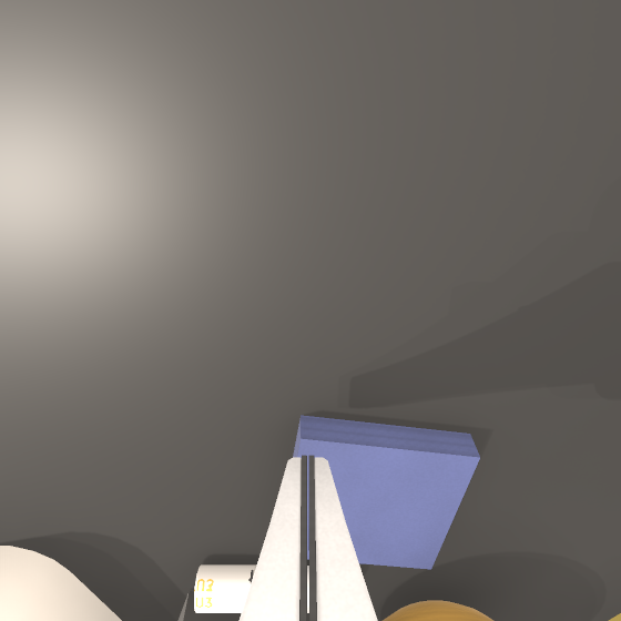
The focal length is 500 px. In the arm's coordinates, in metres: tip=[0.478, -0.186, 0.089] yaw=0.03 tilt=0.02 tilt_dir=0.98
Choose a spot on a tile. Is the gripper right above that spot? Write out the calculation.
Tile: pixel (392, 485)
Spot straight below the gripper: (306, 405)
Gap right in the image ~ 0.024 m
Gap up in the image ~ -0.021 m
Image right, in the arm's axes = (cos(yaw), sin(yaw)) = (cos(0.03), sin(0.03)) = (1.000, 0.030)
Image up, in the arm's axes = (-sin(yaw), cos(yaw)) = (-0.030, 1.000)
Move = gap right * image right + gap up * image up = 0.024 * (1.000, 0.030) + (-0.021) * (-0.030, 1.000) = (0.025, -0.020) m
New position = tip + move = (0.478, -0.186) + (0.025, -0.020) = (0.503, -0.206) m
Length of the move = sqrt(0.025**2 + (-0.020)**2) = 0.032 m
Lined up (within 0.02 m)? 0.032 >= 0.02, so no
